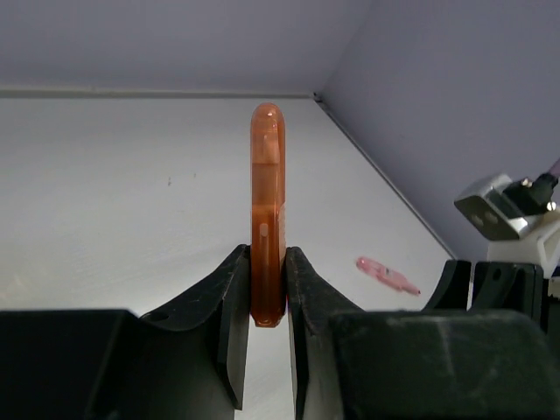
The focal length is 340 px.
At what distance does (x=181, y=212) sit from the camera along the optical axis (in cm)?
46.2

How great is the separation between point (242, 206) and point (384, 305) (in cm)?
25.9

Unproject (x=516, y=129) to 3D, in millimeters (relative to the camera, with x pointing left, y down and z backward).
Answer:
(-414, -150, -599)

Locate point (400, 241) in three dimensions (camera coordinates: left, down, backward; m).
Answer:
(-0.216, 0.048, -0.627)

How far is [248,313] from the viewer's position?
8.9 centimetres

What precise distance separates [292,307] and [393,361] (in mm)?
51

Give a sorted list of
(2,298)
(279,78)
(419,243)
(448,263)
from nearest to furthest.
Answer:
(448,263)
(2,298)
(419,243)
(279,78)

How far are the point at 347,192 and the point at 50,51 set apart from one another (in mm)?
524

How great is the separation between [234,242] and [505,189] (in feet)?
1.081

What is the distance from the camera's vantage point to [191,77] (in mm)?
651

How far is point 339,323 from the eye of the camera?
34 millimetres

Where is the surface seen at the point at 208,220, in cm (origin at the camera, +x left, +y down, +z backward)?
(10.2, 0.7, -47.4)

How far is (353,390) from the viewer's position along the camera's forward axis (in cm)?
3.0

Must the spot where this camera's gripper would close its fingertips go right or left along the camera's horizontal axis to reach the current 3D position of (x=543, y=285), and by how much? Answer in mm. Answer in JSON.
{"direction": "right", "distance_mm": 146}

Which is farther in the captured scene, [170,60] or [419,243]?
[419,243]

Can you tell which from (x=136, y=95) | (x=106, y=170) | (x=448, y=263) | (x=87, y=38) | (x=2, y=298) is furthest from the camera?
(x=136, y=95)

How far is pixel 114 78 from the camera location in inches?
22.36

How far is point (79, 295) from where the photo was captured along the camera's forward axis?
13.53 inches

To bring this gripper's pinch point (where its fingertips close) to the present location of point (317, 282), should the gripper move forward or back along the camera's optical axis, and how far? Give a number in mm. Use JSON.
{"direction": "back", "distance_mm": 50}

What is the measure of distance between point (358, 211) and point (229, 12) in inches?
16.40

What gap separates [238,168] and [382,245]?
0.282 m

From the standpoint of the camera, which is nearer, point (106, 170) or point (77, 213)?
point (77, 213)

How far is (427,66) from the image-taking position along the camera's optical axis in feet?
2.265

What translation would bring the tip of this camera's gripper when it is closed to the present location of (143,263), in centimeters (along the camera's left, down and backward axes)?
(15.4, 4.0, -24.4)

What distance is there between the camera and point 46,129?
45.5 cm

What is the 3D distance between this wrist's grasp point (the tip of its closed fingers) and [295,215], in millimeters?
404

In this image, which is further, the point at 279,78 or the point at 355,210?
the point at 279,78
